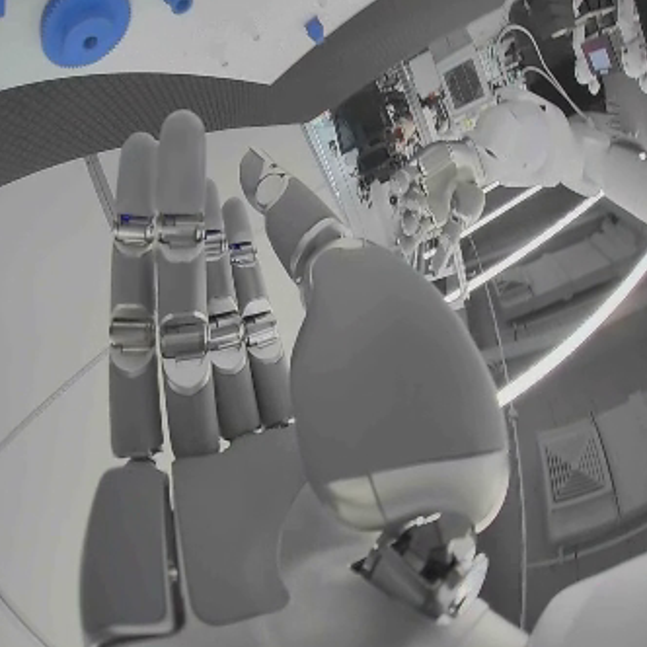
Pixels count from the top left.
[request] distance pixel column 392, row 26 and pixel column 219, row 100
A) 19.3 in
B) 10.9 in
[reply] B
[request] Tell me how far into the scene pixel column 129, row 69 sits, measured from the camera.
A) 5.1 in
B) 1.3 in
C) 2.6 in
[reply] A
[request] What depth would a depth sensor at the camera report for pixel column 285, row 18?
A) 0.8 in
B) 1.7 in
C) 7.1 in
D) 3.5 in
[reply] C
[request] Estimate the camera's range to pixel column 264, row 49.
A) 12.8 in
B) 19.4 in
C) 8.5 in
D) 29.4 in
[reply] C
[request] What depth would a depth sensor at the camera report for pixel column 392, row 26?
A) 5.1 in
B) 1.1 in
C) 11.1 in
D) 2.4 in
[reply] C
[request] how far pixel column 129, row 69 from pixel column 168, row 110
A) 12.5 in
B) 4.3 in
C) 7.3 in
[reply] B
